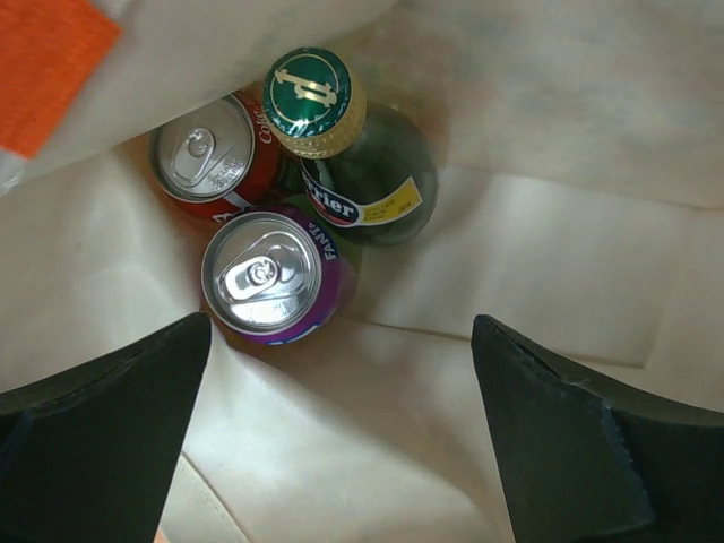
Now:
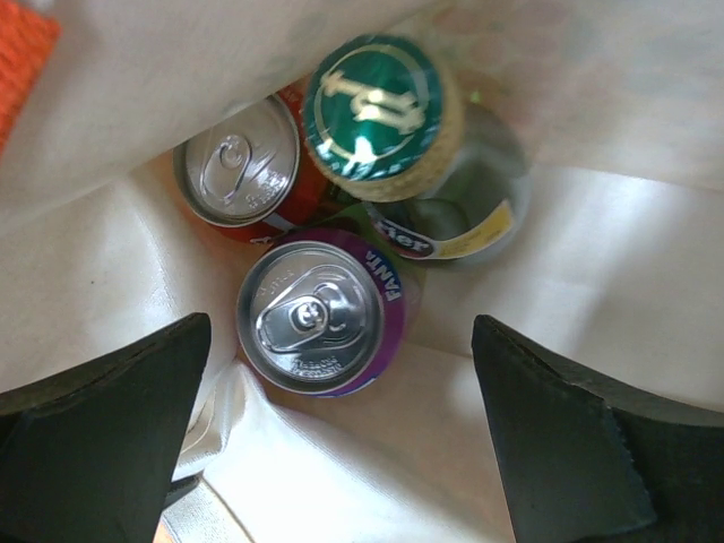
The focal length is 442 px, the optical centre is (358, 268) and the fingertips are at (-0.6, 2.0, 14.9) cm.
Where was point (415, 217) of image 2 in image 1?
[341, 181]
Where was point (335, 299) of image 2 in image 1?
[283, 258]
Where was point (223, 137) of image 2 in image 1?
[191, 130]
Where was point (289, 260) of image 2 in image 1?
[246, 228]
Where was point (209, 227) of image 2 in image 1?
[177, 205]
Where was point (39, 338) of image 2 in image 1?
[34, 286]
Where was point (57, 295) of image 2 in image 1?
[49, 253]
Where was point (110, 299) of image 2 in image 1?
[93, 259]
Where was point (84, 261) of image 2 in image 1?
[73, 226]
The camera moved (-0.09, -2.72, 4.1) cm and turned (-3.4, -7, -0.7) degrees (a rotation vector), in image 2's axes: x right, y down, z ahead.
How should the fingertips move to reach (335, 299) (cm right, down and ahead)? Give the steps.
Match in image 1: (283, 258)
Lens distortion: small
Corrected for the turn = (283, 258) rotated by (3.4, 7, 0.7) degrees = (338, 231)
Shift in y = 231 − 299 = -68 px
Pixels from centre = 231 − 268 = -37 px
Depth = (focal length × move down − pixels from centre × move ahead) ÷ shift = (442 × (-2.72) − (-37) × 4.1) ÷ (-68) = (-1202.24 − (-151.7)) ÷ (-68) = -1050.54 ÷ (-68) = 15.4 cm
Right of the camera = (x − centre x) × depth ÷ focal length = (335 − 358) × 15.4 ÷ 442 = -0.8 cm
Down from the camera = (y − centre y) × depth ÷ focal length = (299 − 268) × 15.4 ÷ 442 = 1.1 cm
Offset = (right, down, depth) − fingertips = (-0.8, 1.1, 15.4) − (-0.6, 2.0, 14.9) = (-0.2, -0.9, 0.5) cm
Between the fingers? maybe
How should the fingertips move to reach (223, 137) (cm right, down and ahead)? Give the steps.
Match in image 1: (191, 130)
Lens distortion: small
Corrected for the turn = (191, 130) rotated by (3.4, 7, 0.7) degrees = (249, 105)
Shift in y = 105 − 137 = -32 px
Pixels from centre = 105 − 268 = -163 px
Depth = (focal length × move down − pixels from centre × move ahead) ÷ shift = (442 × (-2.72) − (-163) × 4.1) ÷ (-32) = (-1202.24 − (-668.3)) ÷ (-32) = -533.94 ÷ (-32) = 16.7 cm
Right of the camera = (x − centre x) × depth ÷ focal length = (223 − 358) × 16.7 ÷ 442 = -5.1 cm
Down from the camera = (y − centre y) × depth ÷ focal length = (137 − 268) × 16.7 ÷ 442 = -4.9 cm
Offset = (right, down, depth) − fingertips = (-5.1, -4.9, 16.7) − (-0.6, 2.0, 14.9) = (-4.5, -6.9, 1.8) cm
Between the fingers? no
